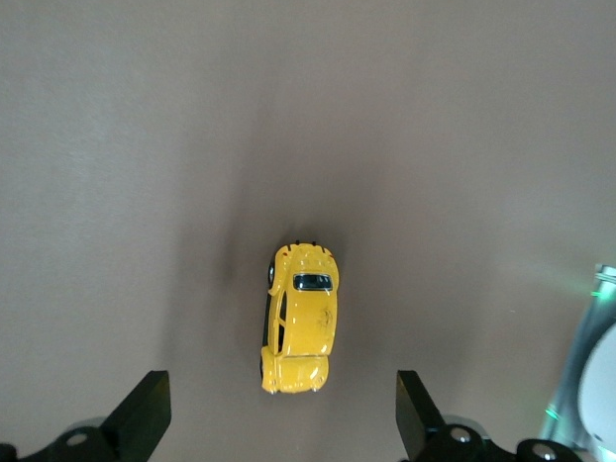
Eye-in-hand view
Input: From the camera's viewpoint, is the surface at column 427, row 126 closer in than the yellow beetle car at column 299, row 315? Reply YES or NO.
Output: NO
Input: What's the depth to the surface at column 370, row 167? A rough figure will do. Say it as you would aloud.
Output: twenty-eight centimetres
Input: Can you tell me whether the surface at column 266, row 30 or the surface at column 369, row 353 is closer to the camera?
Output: the surface at column 266, row 30
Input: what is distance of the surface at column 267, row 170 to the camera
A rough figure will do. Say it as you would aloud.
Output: twenty-five centimetres
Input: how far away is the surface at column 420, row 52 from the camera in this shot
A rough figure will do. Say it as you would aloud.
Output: twenty-eight centimetres
